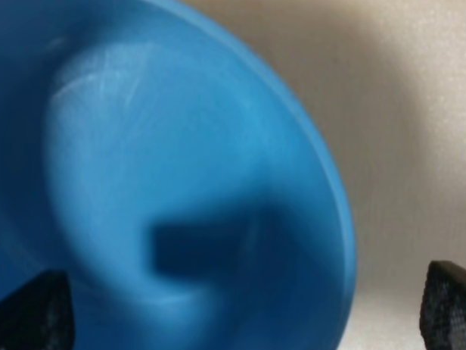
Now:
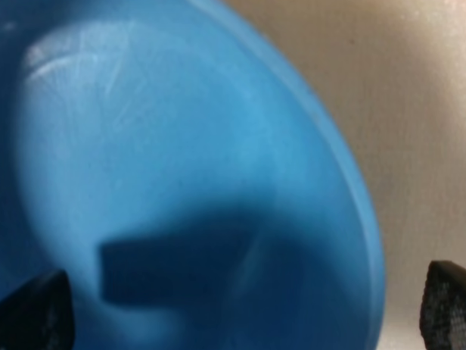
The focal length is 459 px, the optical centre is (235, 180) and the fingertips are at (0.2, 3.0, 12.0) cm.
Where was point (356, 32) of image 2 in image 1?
[339, 52]
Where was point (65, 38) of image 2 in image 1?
[92, 57]
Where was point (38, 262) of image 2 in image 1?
[63, 253]
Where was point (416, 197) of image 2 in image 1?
[393, 194]
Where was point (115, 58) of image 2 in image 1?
[133, 74]
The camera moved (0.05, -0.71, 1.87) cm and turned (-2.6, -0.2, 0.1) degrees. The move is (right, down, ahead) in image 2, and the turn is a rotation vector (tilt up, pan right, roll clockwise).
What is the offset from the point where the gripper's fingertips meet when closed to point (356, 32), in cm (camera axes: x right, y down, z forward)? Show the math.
Match in image 1: (339, 52)
Lens distortion: small
With the camera's turn undone = (339, 52) rotated by (2.6, 0.2, -0.1) degrees = (342, 29)
Shift in x = 342 - 356 = -14 px
Pixels from centre = 342 - 235 = 107 px
Depth = (focal length * move right - pixels from centre * move ahead) / shift = (459 * 0.05 - 107 * 1.87) / (-14) = (22.95 - 200.09) / (-14) = -177.14 / (-14) = 12.7 cm
Right of the camera = (x - centre x) * depth / focal length = (356 - 235) * 12.7 / 459 = 3.3 cm
Down from the camera = (y - centre y) * depth / focal length = (32 - 180) * 12.7 / 459 = -4.1 cm
From the fingertips = (right, down, depth) - fingertips = (3.3, -4.1, 12.7) - (0.2, 3.0, 12.0) = (3.1, -7.1, 0.7) cm
Would closing now pinch that exact spot? no
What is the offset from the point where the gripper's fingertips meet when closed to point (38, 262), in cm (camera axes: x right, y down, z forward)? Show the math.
Match in image 1: (63, 253)
Lens distortion: small
With the camera's turn undone = (63, 253) rotated by (2.6, 0.2, -0.1) degrees = (66, 232)
Shift in y = 232 - 262 = -30 px
Pixels from centre = 232 - 180 = 52 px
Depth = (focal length * move down - pixels from centre * move ahead) / shift = (459 * (-0.71) - 52 * 1.87) / (-30) = (-325.89 - 97.24) / (-30) = -423.13 / (-30) = 14.1 cm
Right of the camera = (x - centre x) * depth / focal length = (38 - 235) * 14.1 / 459 = -6.1 cm
Down from the camera = (y - centre y) * depth / focal length = (262 - 180) * 14.1 / 459 = 2.5 cm
From the fingertips = (right, down, depth) - fingertips = (-6.1, 2.5, 14.1) - (0.2, 3.0, 12.0) = (-6.3, -0.5, 2.1) cm
Would closing now pinch that exact spot? no
